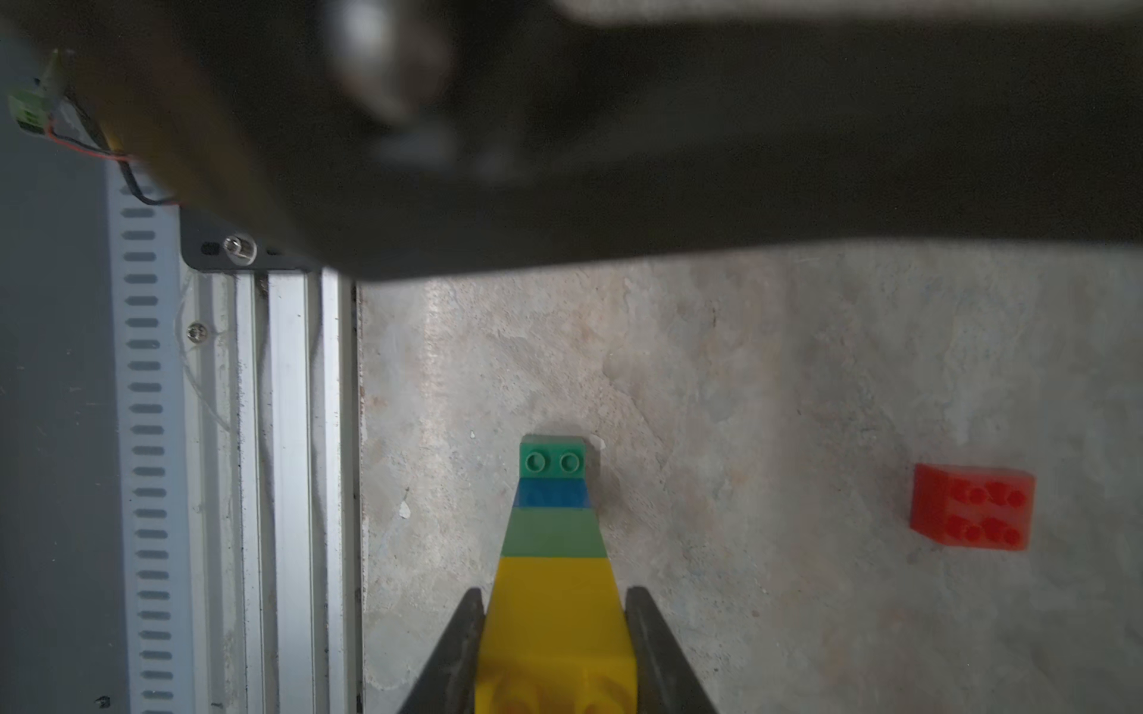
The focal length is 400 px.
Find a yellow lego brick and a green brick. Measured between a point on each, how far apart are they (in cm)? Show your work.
Yellow lego brick: at (557, 655), depth ≈ 7.5 cm
Green brick: at (553, 457), depth ≈ 18.9 cm
Difference in the image plane ≈ 1.2 cm
Depth difference = 18.9 - 7.5 = 11.4 cm
Total distance = √(difference in the image plane² + depth difference²) = √(1.2² + 11.4²) = 11.5 cm
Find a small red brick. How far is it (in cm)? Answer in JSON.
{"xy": [970, 504], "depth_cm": 17.7}
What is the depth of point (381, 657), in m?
0.23
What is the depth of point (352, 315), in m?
0.22
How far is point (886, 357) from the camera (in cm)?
19.8
